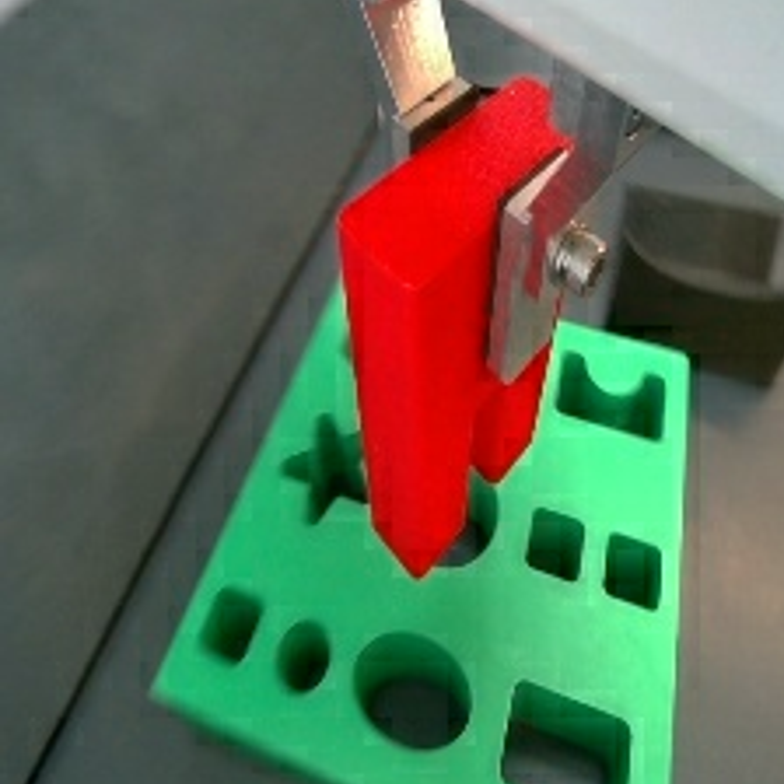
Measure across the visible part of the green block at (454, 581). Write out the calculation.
Physical span ≈ 22.9 cm
Edge pixels: (216, 553), (675, 607)
Apparent span = sqrt((675 - 216)^2 + (607 - 553)^2) = 462 px
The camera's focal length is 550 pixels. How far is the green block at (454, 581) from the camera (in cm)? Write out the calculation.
Depth = focal length * physical span / apparent span = 550 * 22.9 / 462 = 27.3 cm
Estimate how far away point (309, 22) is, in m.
0.497
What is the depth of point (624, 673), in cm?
24.7
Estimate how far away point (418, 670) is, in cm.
28.8
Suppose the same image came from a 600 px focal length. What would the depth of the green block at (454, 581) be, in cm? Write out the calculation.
Depth = focal length * physical span / apparent span = 600 * 22.9 / 462 = 29.7 cm
